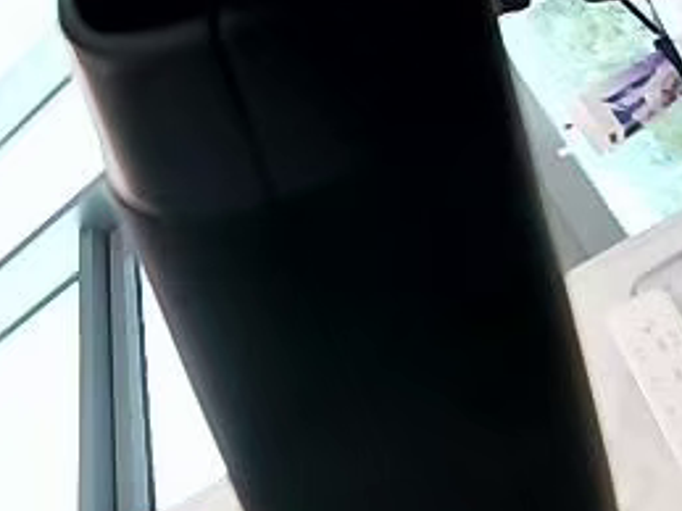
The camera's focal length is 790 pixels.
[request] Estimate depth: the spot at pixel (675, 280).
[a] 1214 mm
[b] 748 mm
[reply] b
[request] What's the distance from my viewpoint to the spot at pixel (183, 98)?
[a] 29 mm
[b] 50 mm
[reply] b
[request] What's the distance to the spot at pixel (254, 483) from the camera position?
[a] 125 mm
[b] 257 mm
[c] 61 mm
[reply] c
